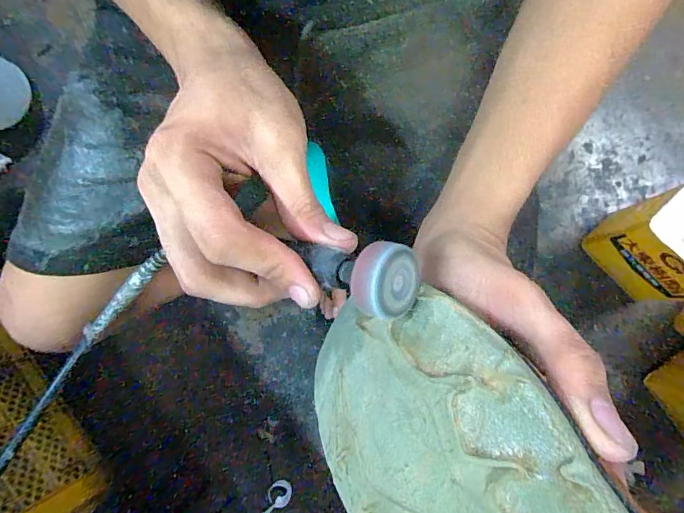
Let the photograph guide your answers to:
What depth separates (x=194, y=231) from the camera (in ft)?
0.607

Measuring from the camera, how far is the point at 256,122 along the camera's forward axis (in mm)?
206

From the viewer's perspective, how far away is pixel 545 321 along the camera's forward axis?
0.536 feet

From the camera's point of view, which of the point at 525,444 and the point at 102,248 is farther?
the point at 102,248

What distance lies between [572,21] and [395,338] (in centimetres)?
19.6

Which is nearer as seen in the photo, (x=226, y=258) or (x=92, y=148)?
(x=226, y=258)

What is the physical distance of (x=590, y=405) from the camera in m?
0.144

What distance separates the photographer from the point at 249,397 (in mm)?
839

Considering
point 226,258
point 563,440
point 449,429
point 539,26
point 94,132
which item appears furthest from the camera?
point 94,132

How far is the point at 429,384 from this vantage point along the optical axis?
169 mm

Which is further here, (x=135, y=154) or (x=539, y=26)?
(x=135, y=154)

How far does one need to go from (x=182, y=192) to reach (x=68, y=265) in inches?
10.71

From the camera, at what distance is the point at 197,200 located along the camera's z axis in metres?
0.182

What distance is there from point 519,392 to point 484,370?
0.014 metres

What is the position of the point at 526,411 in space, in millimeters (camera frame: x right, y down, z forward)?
(63, 53, 142)

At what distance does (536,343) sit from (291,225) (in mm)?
123

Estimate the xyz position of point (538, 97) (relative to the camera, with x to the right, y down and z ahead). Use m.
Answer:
(0.107, -0.087, 0.222)

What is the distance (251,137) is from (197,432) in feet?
2.423

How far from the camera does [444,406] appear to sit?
162mm

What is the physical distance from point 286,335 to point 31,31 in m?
0.924

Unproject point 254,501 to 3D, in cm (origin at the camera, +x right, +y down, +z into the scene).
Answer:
(-15.5, 44.1, 79.0)

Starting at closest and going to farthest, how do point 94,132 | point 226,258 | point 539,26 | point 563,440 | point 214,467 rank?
1. point 563,440
2. point 226,258
3. point 539,26
4. point 94,132
5. point 214,467

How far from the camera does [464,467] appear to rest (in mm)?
155
